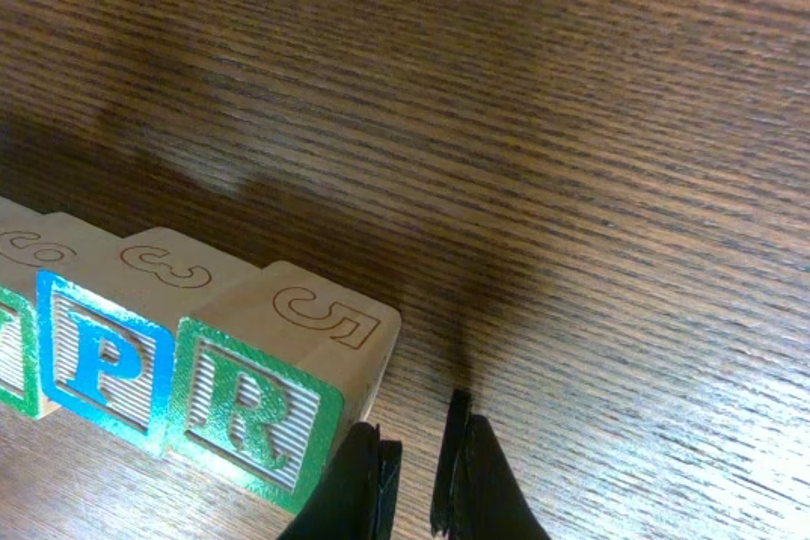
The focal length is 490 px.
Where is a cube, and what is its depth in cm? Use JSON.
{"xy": [285, 346], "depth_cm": 8.0}
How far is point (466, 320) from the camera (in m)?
0.097
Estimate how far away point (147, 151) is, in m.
0.108
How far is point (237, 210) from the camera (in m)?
0.105
